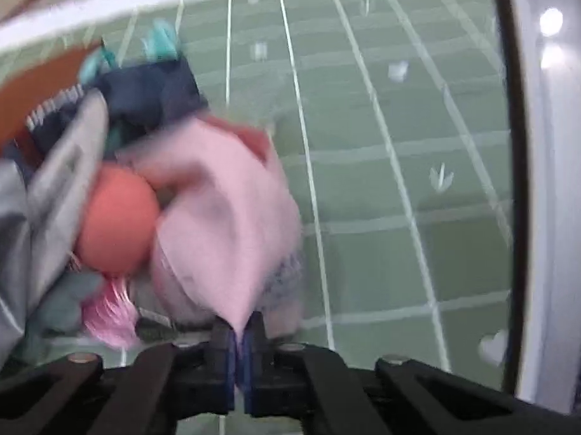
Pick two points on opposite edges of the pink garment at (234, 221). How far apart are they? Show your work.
Physical size: about 5.5 cm
Edge pixels: (156, 242), (296, 205)
Apparent size = sqrt((296 - 156)^2 + (242 - 205)^2) = 145 px
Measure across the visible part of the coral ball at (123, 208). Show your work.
Physical size: about 4.8 cm
Edge pixels: (106, 274), (133, 172)
Apparent size = sqrt((133 - 106)^2 + (274 - 172)^2) = 106 px
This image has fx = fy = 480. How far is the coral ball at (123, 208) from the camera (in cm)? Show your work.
Depth = focal length * physical size / apparent size = 480 * 4.8 / 106 = 21.7 cm
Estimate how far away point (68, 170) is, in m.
0.203
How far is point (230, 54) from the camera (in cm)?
34.1
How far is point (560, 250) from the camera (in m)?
0.105
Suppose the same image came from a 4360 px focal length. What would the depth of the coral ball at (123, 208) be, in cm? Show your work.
Depth = focal length * physical size / apparent size = 4360 * 4.8 / 106 = 197.4 cm
